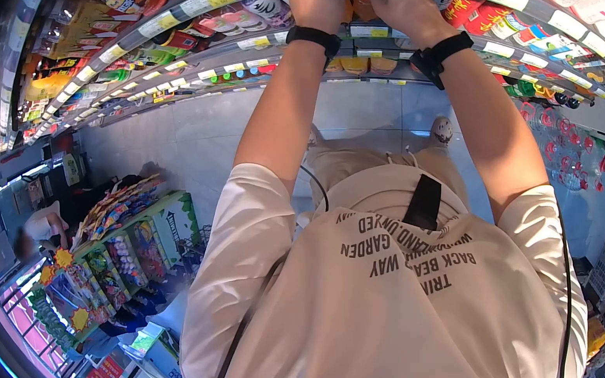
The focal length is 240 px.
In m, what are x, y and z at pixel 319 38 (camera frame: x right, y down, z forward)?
(0.020, -0.208, 0.283)

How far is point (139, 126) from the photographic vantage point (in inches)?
64.38

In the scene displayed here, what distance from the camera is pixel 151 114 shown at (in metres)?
1.565

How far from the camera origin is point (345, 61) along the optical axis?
34.56 inches

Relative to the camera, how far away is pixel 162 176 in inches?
69.50

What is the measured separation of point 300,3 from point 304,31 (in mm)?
50

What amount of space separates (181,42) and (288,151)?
438mm

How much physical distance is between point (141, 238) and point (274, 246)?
1.510 m

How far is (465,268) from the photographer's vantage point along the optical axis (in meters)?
0.201

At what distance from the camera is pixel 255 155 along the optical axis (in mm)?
300

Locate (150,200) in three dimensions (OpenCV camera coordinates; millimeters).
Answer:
(-1152, 82, 1545)

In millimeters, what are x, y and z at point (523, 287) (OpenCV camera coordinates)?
(206, 94, 138)

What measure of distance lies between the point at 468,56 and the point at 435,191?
0.210 meters

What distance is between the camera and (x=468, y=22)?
31.7 centimetres

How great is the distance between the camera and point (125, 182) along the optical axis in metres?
1.417

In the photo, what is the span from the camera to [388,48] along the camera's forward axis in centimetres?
64.9

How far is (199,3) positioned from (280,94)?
20.3 cm
